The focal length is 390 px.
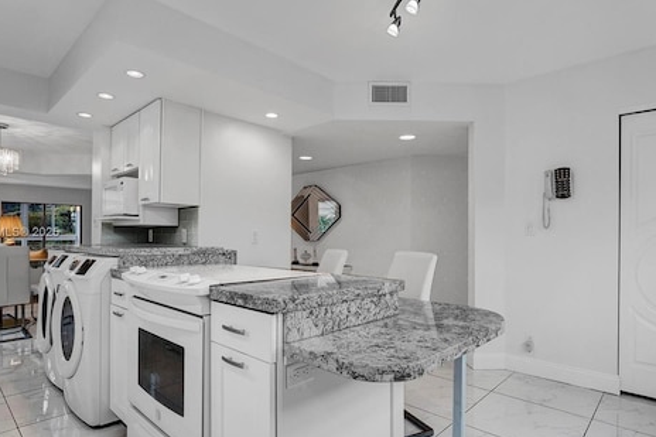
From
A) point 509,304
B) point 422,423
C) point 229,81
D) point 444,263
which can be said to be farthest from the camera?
point 444,263

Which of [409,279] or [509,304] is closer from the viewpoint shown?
[409,279]

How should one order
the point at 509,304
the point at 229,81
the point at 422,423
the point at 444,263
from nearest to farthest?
the point at 422,423 → the point at 229,81 → the point at 509,304 → the point at 444,263

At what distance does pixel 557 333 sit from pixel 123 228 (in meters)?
4.34

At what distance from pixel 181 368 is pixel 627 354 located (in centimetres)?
314

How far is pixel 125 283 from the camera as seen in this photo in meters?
2.23

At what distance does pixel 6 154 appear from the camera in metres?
5.01

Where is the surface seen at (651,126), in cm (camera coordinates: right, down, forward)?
(235, -66, 286)

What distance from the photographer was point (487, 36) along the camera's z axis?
2772 millimetres

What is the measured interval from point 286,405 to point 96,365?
1.68m

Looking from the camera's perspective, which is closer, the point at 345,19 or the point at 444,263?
the point at 345,19

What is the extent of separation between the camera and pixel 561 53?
9.83 feet

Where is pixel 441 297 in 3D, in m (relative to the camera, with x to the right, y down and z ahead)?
(1.54, 1.08, 5.25)

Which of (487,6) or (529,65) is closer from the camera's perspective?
(487,6)

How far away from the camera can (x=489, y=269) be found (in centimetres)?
349

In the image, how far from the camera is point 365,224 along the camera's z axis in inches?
232

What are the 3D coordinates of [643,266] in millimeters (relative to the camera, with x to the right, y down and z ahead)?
(2319, 359, 2843)

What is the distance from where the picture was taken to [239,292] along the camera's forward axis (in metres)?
1.46

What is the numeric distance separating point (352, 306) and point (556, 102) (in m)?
2.81

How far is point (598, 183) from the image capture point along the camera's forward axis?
304 cm

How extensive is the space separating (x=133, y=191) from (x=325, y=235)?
3398mm

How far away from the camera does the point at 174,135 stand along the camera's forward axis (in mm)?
3285

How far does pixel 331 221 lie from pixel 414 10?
4476 millimetres
